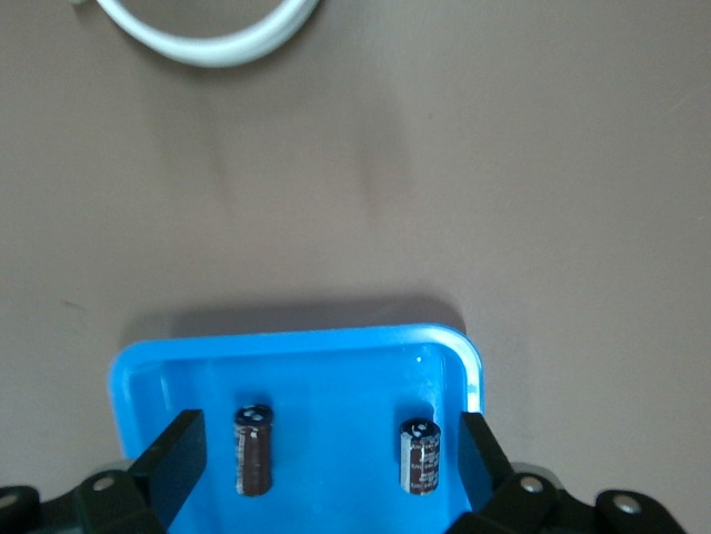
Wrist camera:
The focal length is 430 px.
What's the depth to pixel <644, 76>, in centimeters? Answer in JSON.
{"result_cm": 27.1}
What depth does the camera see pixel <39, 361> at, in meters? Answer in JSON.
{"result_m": 0.333}
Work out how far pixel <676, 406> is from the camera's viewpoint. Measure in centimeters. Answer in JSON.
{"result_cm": 32.1}
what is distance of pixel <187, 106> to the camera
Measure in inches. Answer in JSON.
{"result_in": 11.3}
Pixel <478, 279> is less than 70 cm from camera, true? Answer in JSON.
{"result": true}
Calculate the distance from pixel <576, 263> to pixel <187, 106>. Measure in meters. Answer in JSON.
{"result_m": 0.287}
